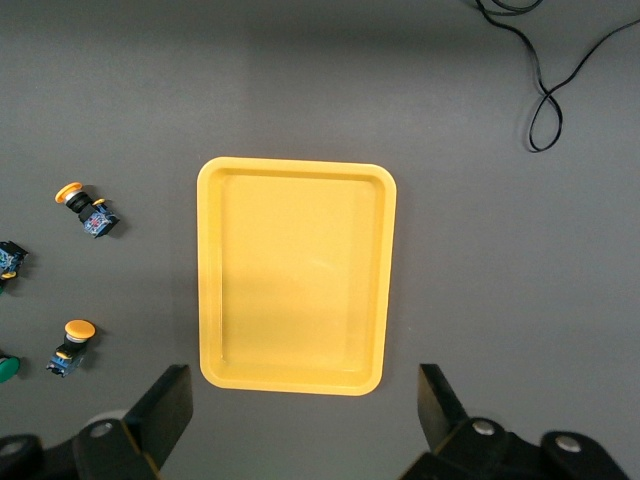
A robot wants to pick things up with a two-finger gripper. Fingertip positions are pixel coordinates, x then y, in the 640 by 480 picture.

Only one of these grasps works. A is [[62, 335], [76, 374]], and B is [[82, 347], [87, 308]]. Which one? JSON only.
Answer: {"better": "A", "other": "finger_hits_object"}

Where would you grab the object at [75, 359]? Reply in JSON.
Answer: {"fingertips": [[62, 337], [91, 353]]}

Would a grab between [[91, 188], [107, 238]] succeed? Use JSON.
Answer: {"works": false, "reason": "slips"}

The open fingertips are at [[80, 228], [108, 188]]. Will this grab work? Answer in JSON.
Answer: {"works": true}

